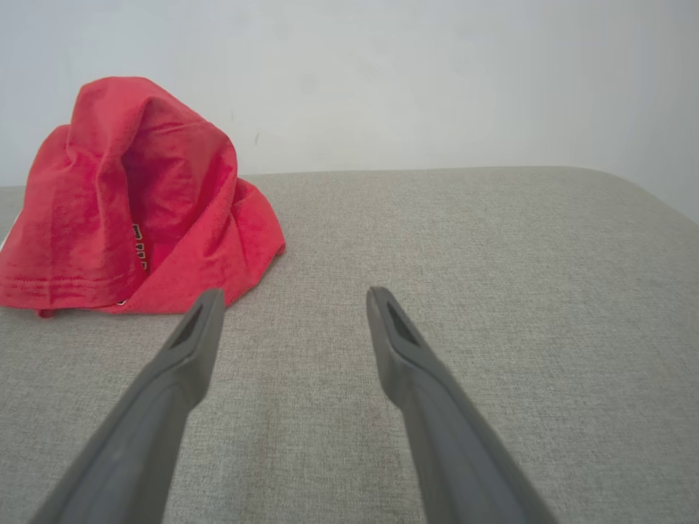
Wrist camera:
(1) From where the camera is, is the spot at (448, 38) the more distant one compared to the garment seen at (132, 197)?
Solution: Yes
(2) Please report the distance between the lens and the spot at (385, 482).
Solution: 15.1 centimeters
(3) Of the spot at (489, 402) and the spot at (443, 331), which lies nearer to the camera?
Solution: The spot at (489, 402)
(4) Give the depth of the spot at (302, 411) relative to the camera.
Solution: 17.3 centimeters
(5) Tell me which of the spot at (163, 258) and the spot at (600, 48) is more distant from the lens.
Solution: The spot at (600, 48)
